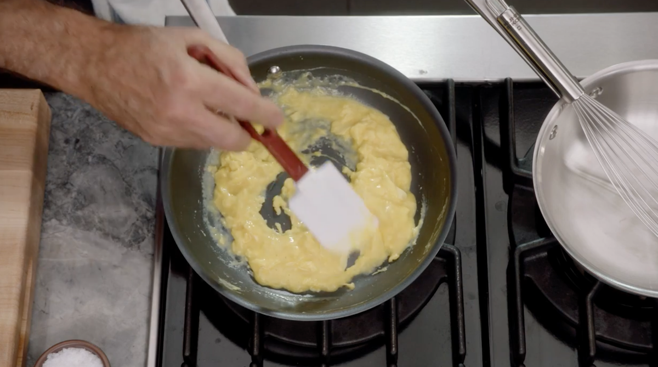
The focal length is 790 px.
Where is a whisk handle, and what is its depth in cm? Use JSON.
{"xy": [540, 55], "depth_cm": 65.5}
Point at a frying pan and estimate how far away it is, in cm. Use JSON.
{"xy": [424, 187], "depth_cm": 77.3}
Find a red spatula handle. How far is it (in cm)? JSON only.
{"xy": [267, 133], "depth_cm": 70.8}
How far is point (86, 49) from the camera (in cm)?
62.9
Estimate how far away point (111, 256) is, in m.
0.706
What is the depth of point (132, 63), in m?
0.604
